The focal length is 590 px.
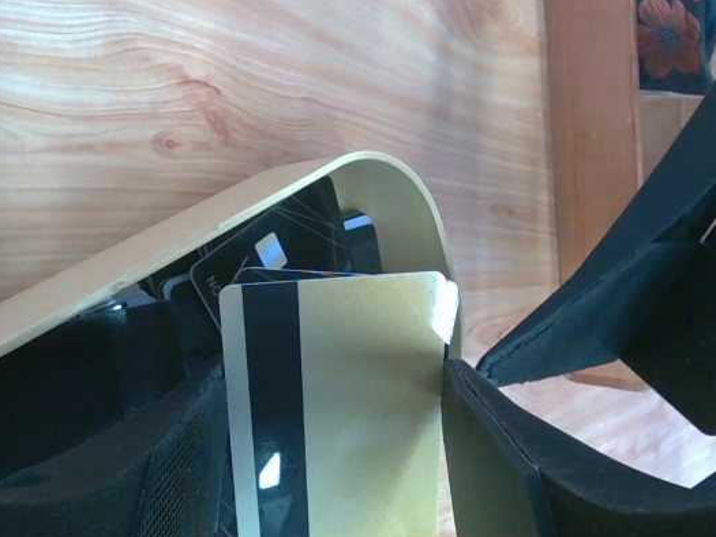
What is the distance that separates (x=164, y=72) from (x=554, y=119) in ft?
0.825

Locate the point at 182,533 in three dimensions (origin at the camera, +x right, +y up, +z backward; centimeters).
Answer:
(-2.9, -4.3, -9.3)

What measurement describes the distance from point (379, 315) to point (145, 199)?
0.253ft

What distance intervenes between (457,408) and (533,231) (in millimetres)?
239

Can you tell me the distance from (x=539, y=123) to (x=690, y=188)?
185 millimetres

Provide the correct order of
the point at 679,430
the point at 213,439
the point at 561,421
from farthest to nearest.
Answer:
1. the point at 679,430
2. the point at 561,421
3. the point at 213,439

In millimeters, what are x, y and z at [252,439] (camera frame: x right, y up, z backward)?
(-26, -42, -142)

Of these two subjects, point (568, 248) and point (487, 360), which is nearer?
point (487, 360)

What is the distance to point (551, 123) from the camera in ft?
1.161

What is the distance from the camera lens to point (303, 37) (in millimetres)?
210

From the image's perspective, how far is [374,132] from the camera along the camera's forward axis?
0.239 metres

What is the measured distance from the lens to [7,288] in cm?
14.1

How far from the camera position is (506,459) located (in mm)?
87

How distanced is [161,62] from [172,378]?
91 mm

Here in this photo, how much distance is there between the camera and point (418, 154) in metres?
0.261

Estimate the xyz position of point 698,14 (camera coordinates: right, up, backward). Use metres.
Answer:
(0.173, 0.129, -0.304)

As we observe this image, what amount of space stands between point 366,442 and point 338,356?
25 millimetres

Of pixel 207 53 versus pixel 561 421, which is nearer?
pixel 207 53

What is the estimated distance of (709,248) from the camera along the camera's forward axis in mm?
185

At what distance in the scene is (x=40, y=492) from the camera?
0.059 metres

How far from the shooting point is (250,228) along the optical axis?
0.551ft

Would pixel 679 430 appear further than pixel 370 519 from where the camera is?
Yes

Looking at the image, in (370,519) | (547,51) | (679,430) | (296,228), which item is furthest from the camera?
(679,430)
